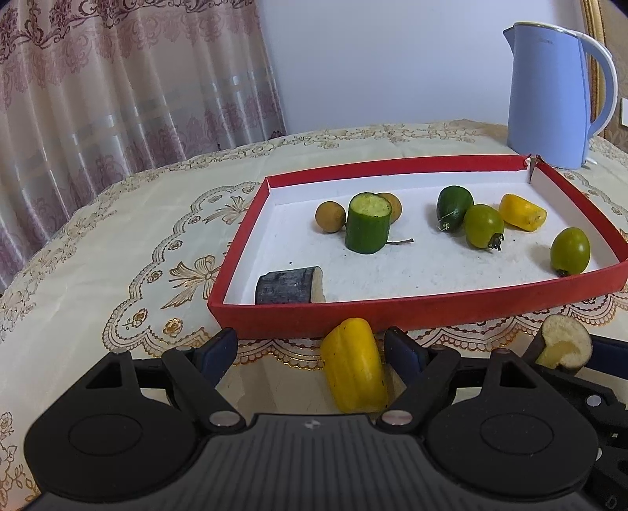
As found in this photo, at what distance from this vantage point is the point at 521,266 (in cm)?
18.4

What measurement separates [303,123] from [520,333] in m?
1.271

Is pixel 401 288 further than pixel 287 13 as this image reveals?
No

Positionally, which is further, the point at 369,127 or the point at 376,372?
the point at 369,127

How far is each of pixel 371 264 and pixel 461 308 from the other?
3.24 inches

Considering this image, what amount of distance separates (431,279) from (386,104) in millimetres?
1072

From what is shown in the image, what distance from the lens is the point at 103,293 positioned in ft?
0.815

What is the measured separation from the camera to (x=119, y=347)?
18.9cm

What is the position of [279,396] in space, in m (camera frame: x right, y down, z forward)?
(-0.018, 0.073, 0.145)

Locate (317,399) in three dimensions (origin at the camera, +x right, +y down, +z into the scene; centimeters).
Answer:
(0.3, 7.2, 14.2)

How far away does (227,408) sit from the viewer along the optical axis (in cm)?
6.5

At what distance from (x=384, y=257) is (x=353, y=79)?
1075 millimetres

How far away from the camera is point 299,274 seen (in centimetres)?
16.6

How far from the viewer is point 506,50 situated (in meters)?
0.674

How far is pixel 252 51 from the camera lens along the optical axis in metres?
1.010

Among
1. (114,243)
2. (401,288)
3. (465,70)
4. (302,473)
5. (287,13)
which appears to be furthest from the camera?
(287,13)

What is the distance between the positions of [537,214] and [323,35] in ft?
3.704

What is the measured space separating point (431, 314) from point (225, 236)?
8.36 inches

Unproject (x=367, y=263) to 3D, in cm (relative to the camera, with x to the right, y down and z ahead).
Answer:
(4.1, 0.2, 21.5)

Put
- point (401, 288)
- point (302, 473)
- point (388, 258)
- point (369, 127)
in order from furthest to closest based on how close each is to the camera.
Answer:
1. point (369, 127)
2. point (388, 258)
3. point (401, 288)
4. point (302, 473)

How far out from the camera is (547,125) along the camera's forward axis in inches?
11.72

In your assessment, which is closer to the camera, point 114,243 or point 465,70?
point 114,243

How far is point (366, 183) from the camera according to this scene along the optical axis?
29.5cm
